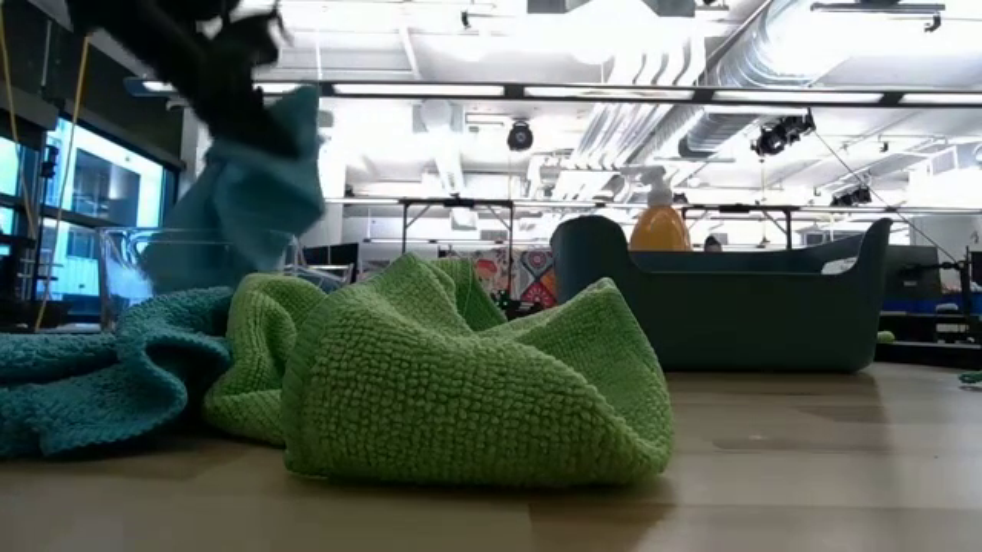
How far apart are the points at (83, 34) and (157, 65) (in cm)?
7.0
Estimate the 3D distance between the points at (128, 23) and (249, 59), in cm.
12.9
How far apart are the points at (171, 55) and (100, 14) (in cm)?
6.5
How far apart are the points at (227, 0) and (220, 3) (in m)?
0.012
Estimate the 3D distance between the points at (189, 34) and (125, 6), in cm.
5.2
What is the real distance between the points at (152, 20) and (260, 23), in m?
0.093
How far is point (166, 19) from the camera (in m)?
0.473
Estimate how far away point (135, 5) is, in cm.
46.0
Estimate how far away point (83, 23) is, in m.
0.452
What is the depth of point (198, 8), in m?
0.503
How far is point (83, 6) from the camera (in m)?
0.447
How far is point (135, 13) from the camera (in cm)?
46.0
